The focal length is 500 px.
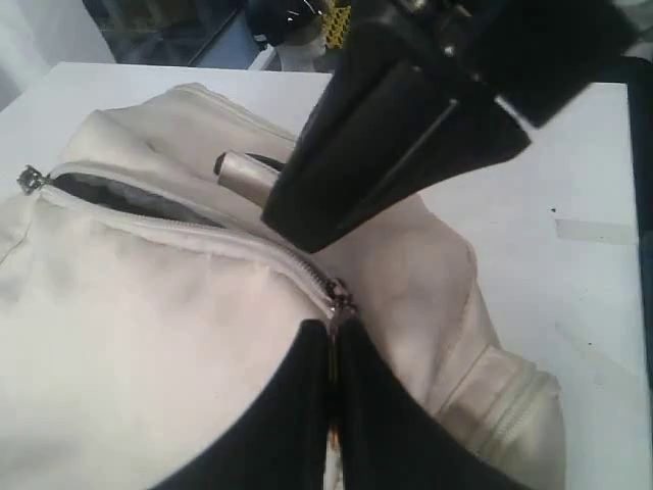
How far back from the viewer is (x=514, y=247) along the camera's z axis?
41.1cm

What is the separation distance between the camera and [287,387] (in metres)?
0.085

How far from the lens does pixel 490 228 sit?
0.429m

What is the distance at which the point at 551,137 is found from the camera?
49.1 cm

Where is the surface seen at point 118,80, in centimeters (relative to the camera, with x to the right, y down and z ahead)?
(-27.3, -18.8, 67.1)

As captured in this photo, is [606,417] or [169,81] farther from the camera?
[169,81]

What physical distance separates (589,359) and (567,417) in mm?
45

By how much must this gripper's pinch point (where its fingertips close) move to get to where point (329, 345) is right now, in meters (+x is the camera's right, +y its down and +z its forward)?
(-0.001, -0.007, -0.019)

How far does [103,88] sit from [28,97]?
115 millimetres

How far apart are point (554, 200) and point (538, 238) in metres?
0.046

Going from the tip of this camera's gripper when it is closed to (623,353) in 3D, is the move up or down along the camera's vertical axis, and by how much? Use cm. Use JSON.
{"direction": "down", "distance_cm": 5.5}

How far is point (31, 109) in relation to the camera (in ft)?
2.172

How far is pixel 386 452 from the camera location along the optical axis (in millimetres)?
67

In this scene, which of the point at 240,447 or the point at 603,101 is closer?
the point at 240,447

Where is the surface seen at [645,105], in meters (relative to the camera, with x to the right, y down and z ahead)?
(0.314, -0.114, 0.497)

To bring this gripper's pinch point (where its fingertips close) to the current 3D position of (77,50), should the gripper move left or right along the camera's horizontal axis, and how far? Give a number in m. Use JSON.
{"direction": "left", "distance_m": 0.411}

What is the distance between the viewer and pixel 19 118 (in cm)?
65.1

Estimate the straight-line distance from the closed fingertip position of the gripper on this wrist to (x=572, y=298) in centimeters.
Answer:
31.0

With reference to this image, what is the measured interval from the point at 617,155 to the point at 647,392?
227mm

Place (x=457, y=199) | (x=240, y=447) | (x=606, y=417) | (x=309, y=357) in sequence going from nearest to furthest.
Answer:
1. (x=240, y=447)
2. (x=309, y=357)
3. (x=606, y=417)
4. (x=457, y=199)

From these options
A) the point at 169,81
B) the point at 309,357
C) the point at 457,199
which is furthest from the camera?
the point at 169,81

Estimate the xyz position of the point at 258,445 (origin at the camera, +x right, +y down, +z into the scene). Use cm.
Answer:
(-0.9, 3.0, 6.9)

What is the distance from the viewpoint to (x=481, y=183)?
46.6cm

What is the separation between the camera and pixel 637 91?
51.4 centimetres

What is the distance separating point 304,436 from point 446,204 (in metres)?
0.404

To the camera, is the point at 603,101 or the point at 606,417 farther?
the point at 603,101

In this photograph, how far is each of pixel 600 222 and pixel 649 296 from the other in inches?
3.03
